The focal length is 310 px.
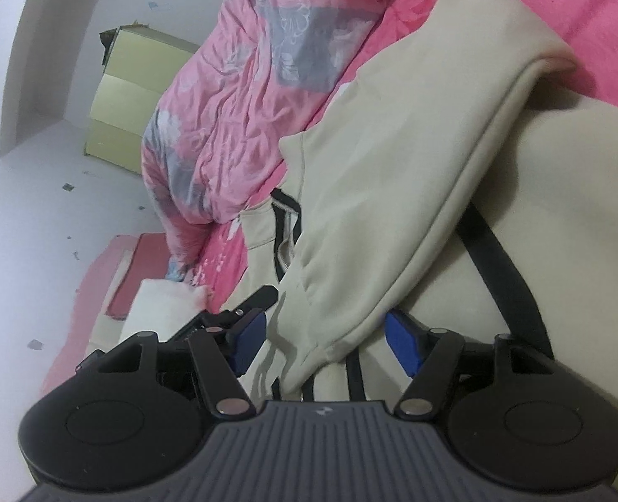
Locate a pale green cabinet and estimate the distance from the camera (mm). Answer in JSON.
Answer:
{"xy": [127, 99], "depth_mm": 1753}

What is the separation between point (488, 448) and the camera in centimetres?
3.9

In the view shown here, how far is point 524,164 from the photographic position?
96 mm

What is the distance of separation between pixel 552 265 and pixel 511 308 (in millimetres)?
23

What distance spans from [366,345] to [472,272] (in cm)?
7.6

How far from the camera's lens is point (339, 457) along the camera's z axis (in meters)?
0.043

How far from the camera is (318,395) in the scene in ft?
0.643

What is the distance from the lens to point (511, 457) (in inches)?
1.41

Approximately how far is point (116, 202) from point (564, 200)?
2322 mm

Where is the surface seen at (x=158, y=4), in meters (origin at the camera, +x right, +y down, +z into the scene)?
(-1.204, -1.894, 1.626)

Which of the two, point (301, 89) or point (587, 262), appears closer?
point (587, 262)

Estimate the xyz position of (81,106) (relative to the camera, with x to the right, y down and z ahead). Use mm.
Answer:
(-2043, -1259, 2000)

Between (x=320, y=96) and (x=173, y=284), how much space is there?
1.876 ft

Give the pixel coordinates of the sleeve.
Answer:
[402, 203]

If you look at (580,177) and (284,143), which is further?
(284,143)

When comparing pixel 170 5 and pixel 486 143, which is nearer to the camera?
pixel 486 143

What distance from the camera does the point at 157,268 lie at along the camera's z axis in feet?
4.926

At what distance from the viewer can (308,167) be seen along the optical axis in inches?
15.09

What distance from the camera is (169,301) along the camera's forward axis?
687 millimetres
